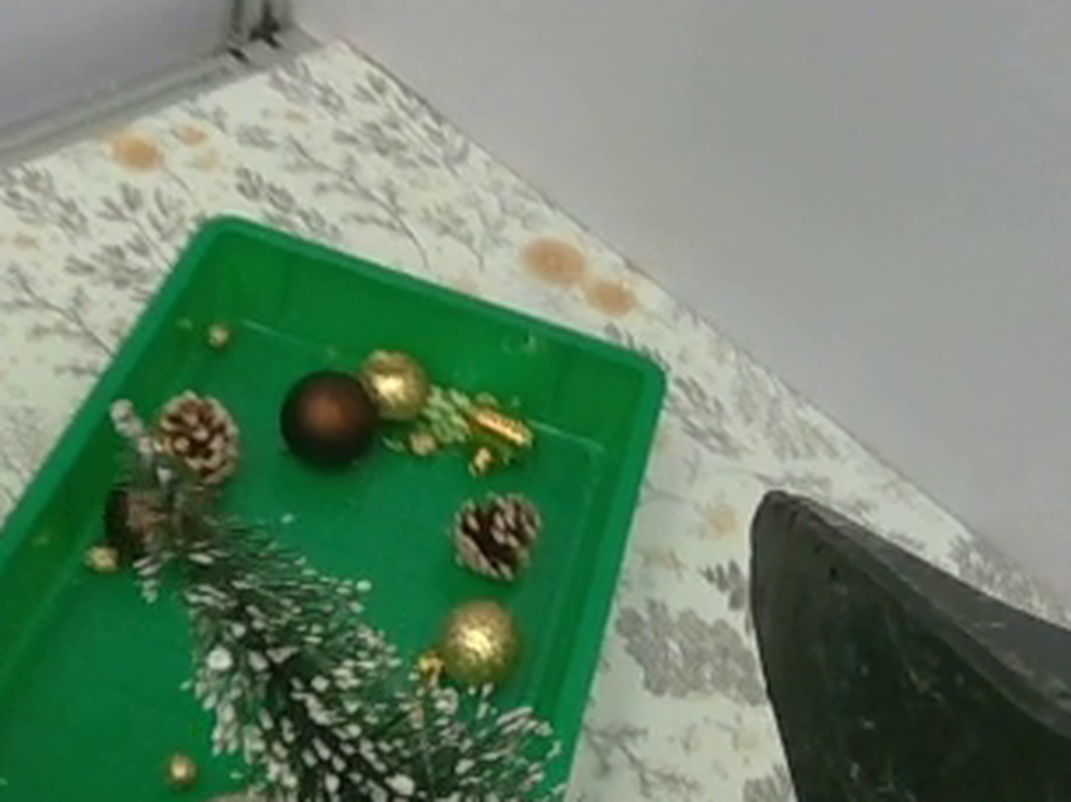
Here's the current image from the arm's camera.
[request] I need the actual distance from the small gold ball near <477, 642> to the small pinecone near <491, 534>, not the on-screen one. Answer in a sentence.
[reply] The distance is about 5.9cm.
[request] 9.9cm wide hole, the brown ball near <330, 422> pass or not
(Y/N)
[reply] Y.
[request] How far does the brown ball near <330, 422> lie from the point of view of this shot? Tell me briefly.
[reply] Estimated at 65.2cm.
